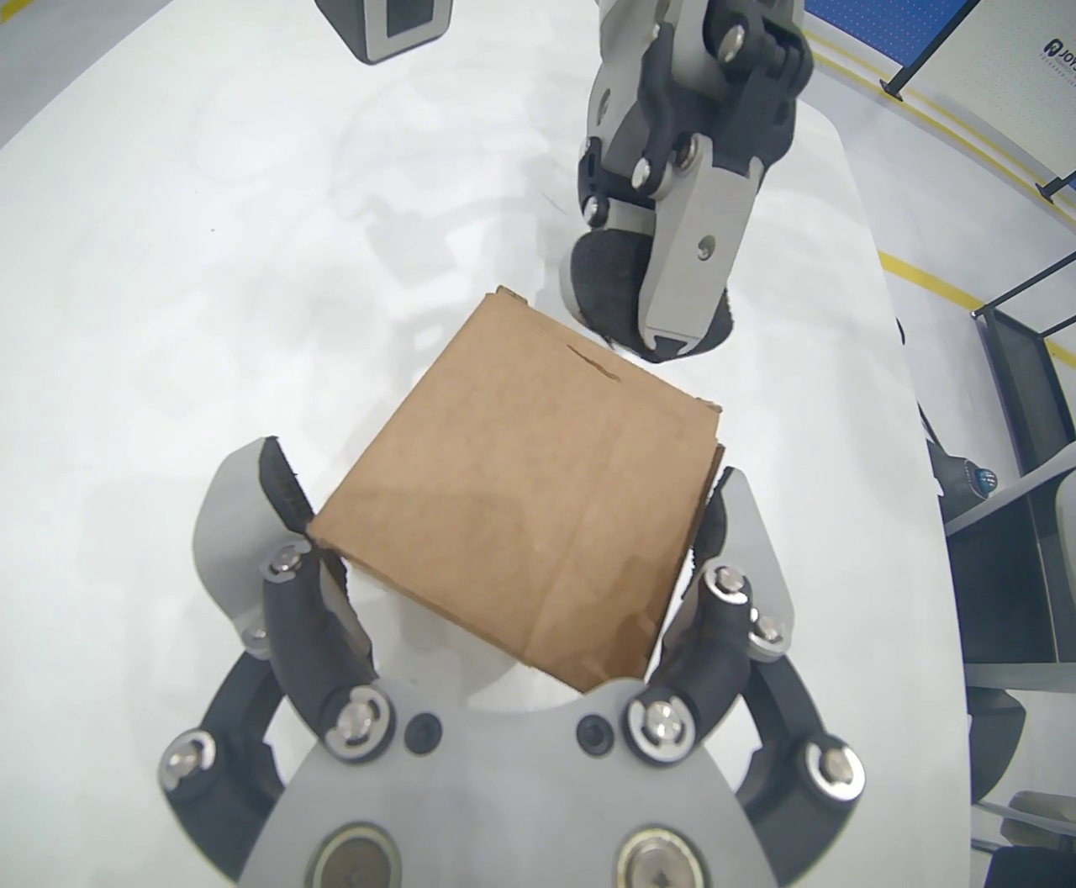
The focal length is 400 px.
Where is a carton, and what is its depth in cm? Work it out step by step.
Position in the image: (521, 522)
Opposite edges: (396, 410), (681, 568)
Apparent span = √((681 − 396)² + (568 − 410)²) = 326 px
True span ≈ 8.1 cm
Distance = focal length × true span ÷ apparent span = 400 × 8.1 ÷ 326 = 9.9 cm
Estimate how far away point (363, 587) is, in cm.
15.3
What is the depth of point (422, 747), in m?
0.056
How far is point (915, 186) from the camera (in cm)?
169.4
